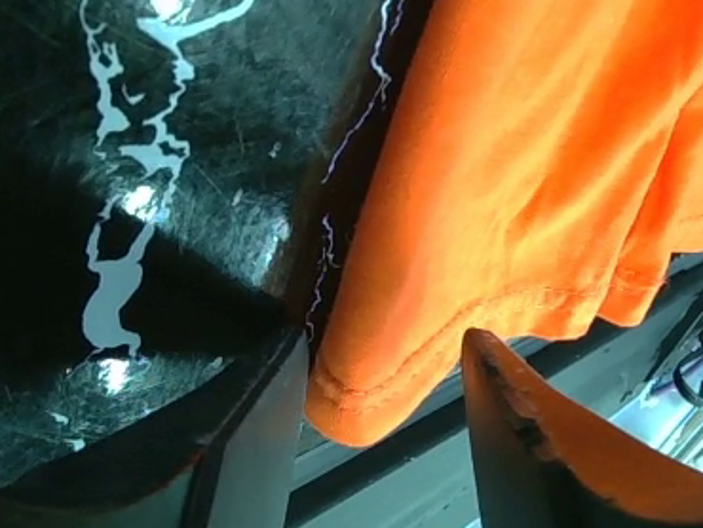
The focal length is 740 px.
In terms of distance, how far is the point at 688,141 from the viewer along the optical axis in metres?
0.208

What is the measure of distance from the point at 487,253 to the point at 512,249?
0.011 metres

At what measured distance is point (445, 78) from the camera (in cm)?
11.4

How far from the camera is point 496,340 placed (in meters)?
0.132

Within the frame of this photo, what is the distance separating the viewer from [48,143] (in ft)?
0.283

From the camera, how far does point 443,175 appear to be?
0.412ft

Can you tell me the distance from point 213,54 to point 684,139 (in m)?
0.160

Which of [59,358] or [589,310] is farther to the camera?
[589,310]

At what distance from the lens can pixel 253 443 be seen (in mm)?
110

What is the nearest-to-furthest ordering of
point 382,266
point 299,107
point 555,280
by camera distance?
point 299,107
point 382,266
point 555,280

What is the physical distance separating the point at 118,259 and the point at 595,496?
7.2cm

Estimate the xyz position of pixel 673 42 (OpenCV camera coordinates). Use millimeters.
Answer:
(72, -49, 160)

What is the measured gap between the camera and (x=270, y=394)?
12.1cm

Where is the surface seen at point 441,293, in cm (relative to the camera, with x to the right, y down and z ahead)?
(1.9, 0.6, 15.8)

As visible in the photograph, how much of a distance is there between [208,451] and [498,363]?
0.051 meters

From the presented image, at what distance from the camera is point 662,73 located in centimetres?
16.3

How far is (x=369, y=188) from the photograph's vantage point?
13.1 cm

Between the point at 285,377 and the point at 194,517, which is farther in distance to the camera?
the point at 285,377

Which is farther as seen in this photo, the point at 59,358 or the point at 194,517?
the point at 59,358

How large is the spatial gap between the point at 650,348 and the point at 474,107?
14.40 inches

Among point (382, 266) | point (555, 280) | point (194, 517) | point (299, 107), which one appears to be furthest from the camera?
point (555, 280)

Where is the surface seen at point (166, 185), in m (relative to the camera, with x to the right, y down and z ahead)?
(-0.025, -0.011, 0.103)

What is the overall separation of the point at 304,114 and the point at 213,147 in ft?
0.052
